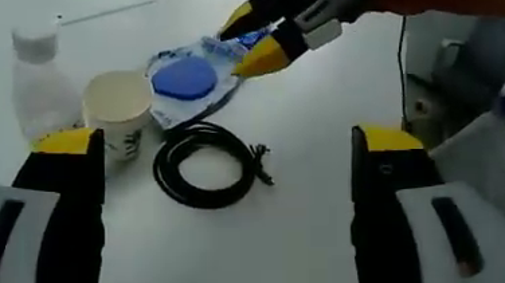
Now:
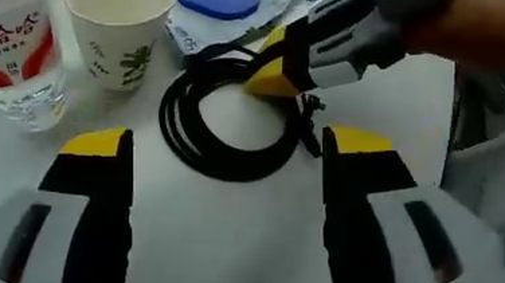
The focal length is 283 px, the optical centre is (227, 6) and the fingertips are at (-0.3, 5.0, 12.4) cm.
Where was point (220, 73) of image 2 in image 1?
[191, 139]
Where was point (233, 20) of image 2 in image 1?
[196, 99]
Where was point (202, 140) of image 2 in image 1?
[182, 189]
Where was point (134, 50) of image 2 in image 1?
[132, 132]
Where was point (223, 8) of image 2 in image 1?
[188, 91]
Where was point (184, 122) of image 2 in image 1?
[169, 176]
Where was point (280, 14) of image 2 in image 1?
[232, 88]
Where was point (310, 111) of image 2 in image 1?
[260, 156]
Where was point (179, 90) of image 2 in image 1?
[163, 156]
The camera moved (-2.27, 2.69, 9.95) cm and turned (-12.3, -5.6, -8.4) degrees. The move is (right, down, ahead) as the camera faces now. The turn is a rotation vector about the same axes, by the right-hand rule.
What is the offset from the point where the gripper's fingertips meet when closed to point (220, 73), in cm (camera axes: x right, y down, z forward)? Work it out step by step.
Match in image 1: (191, 139)
Lens distortion: too large to triangulate
Estimated depth: about 23.3 cm
Right of the camera = (x - centre x) * depth / focal length = (220 - 227) * 23.3 / 283 = -0.6 cm
Down from the camera = (y - centre y) * depth / focal length = (73 - 6) * 23.3 / 283 = 5.5 cm
Offset = (right, down, depth) - fingertips = (-0.6, 5.5, 23.3) - (-0.3, 5.0, 12.4) = (-0.3, 0.5, 10.9) cm
Between the fingers? no
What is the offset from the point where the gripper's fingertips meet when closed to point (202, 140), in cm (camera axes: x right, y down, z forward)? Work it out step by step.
Match in image 1: (182, 189)
Lens distortion: too large to triangulate
Estimated depth: about 17.6 cm
Right of the camera: about -1.7 cm
Down from the camera: about 9.1 cm
Offset = (right, down, depth) - fingertips = (-1.7, 9.1, 17.6) - (-0.3, 5.0, 12.4) = (-1.4, 4.1, 5.2) cm
Between the fingers? no
